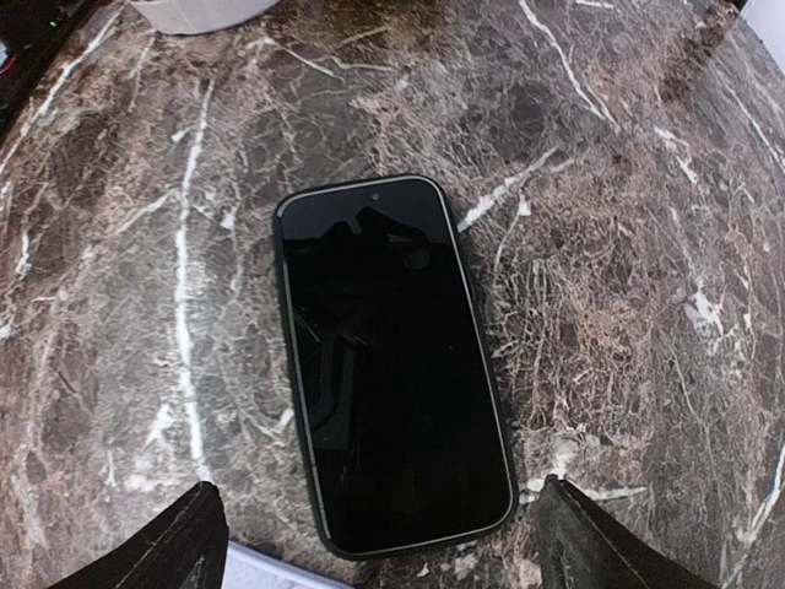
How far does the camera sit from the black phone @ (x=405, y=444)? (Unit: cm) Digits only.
14.5
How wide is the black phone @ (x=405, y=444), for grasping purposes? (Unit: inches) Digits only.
2.9
